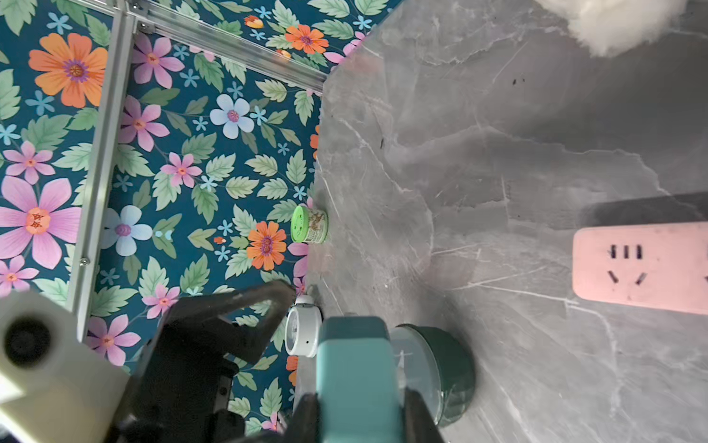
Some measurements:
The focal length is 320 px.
Between the surface at (x=279, y=75) and the surface at (x=312, y=439), the greater distance from the camera belongs to the surface at (x=279, y=75).
The distance separating the surface at (x=312, y=439) and the surface at (x=418, y=167) is roughly 36.3 centimeters.
Checking the surface at (x=705, y=42) against the surface at (x=291, y=87), the farther from the camera turns out to be the surface at (x=291, y=87).
From the viewpoint of this photo, the surface at (x=418, y=167) is 40.6 centimeters away.
Measured from the camera, the surface at (x=287, y=60) is 70.3 centimeters away.
